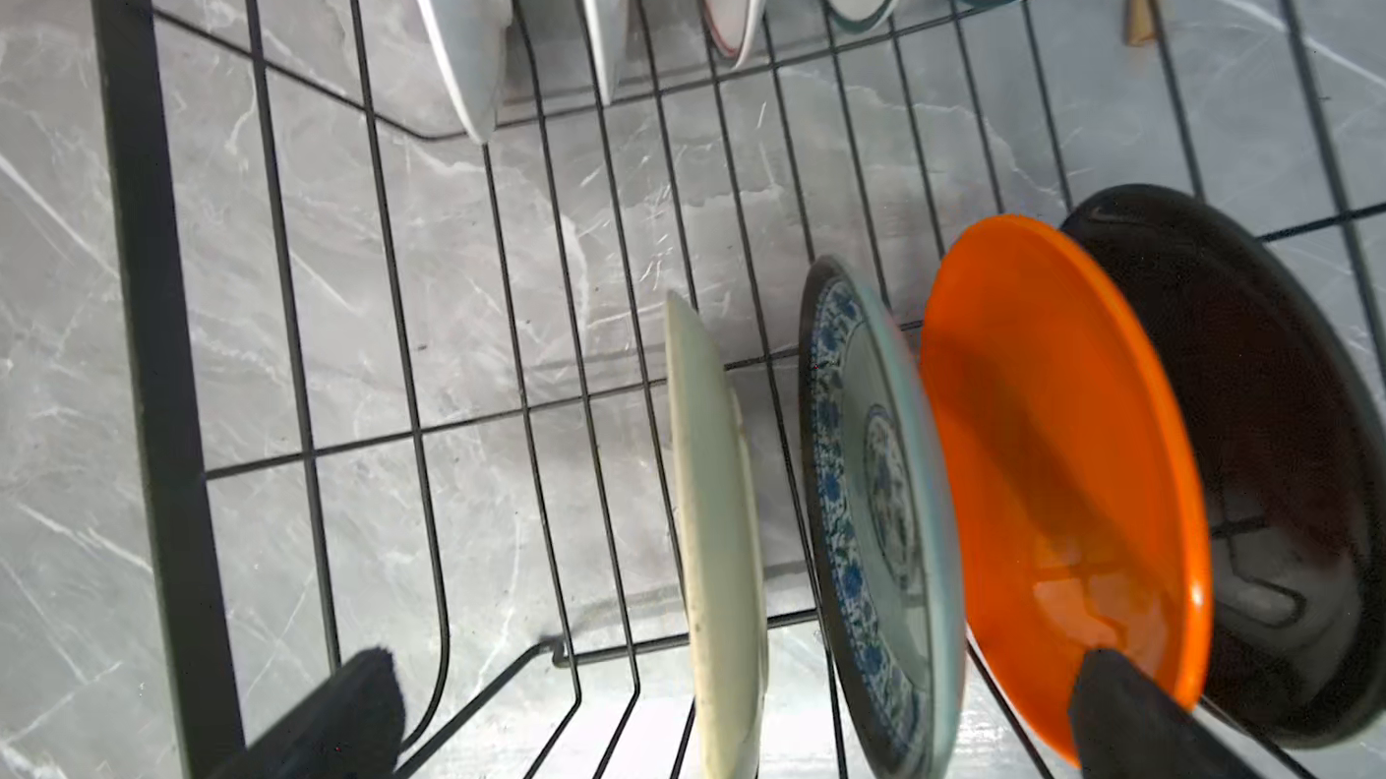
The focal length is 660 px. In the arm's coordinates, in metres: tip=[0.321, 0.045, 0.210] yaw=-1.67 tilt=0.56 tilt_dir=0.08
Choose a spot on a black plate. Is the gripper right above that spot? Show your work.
Black plate: at (1275, 449)
Going straight down, the gripper lands at: (787, 469)
Gap right in the image: about 0.122 m
Gap up in the image: about 0.022 m
Image right, in the arm's axes = (cos(yaw), sin(yaw)) = (cos(-1.67), sin(-1.67)) = (-0.099, -0.995)
Image up, in the arm's axes = (-sin(yaw), cos(yaw)) = (0.995, -0.099)
Move = gap right * image right + gap up * image up = 0.122 * (-0.099, -0.995) + 0.022 * (0.995, -0.099) = (0.010, -0.124) m
Target = tip + move = (0.321, 0.045) + (0.010, -0.124) = (0.331, -0.079) m
Length of the move = sqrt(0.010^2 + (-0.124)^2) = 0.124 m
Lined up (within 0.02 m)? 0.124 >= 0.02, so no
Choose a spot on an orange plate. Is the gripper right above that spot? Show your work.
Orange plate: at (1060, 449)
Going straight down, the gripper lands at: (787, 469)
Gap right in the image: about 0.087 m
Gap up in the image: about 0.017 m
Image right, in the arm's axes = (cos(yaw), sin(yaw)) = (cos(-1.67), sin(-1.67)) = (-0.099, -0.995)
Image up, in the arm's axes = (-sin(yaw), cos(yaw)) = (0.995, -0.099)
Move = gap right * image right + gap up * image up = 0.087 * (-0.099, -0.995) + 0.017 * (0.995, -0.099) = (0.008, -0.088) m
Target = tip + move = (0.321, 0.045) + (0.008, -0.088) = (0.329, -0.043) m
Length of the move = sqrt(0.008^2 + (-0.088)^2) = 0.088 m
Lined up (within 0.02 m)? 0.088 >= 0.02, so no
